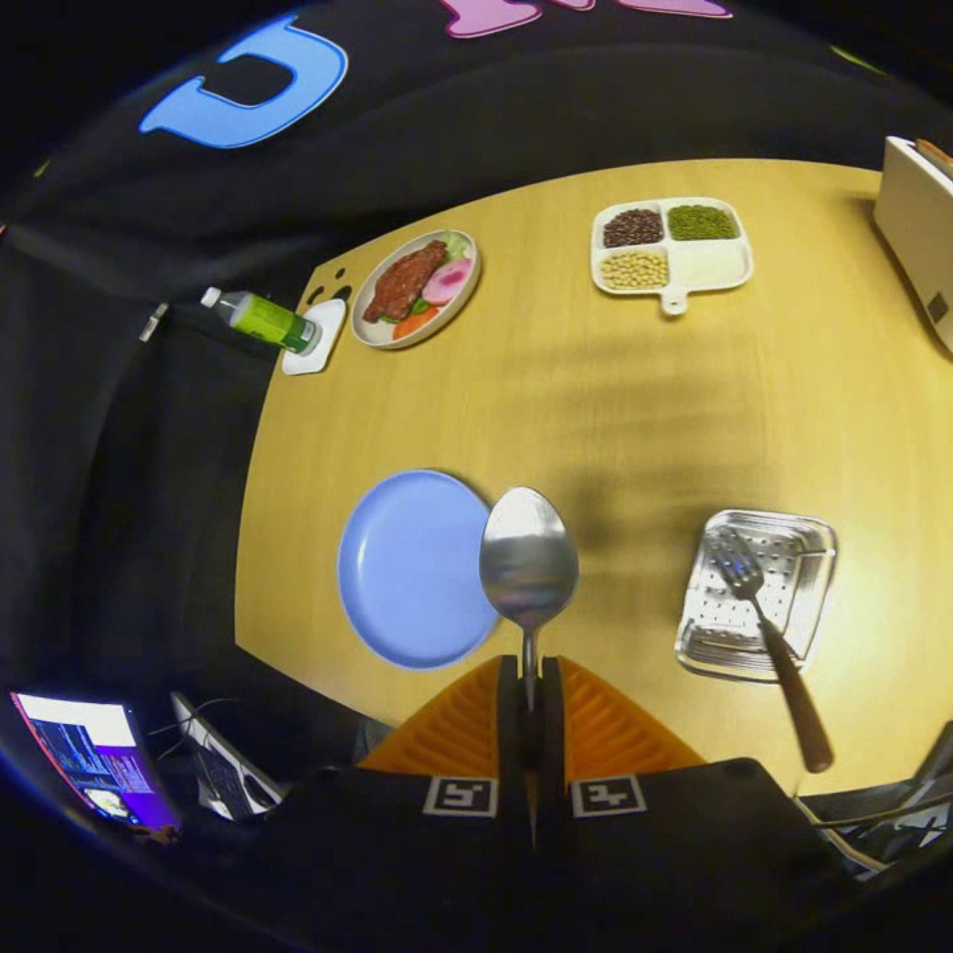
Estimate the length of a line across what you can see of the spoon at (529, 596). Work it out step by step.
Actual span ≈ 3.0 cm
Opposite edges: (496, 609), (578, 579)
Span in pixels = √((578 − 496)² + (609 − 579)²) = 87 px
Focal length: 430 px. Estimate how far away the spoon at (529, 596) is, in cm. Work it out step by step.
Depth = focal length × actual span / span in pixels = 430 × 3.0 / 87 = 14.8 cm
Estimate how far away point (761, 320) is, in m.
0.311
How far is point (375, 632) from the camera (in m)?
0.411
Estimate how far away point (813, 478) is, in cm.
27.5
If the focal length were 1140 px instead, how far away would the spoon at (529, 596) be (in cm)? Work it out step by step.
Depth = focal length × actual span / span in pixels = 1140 × 3.0 / 87 = 39.3 cm
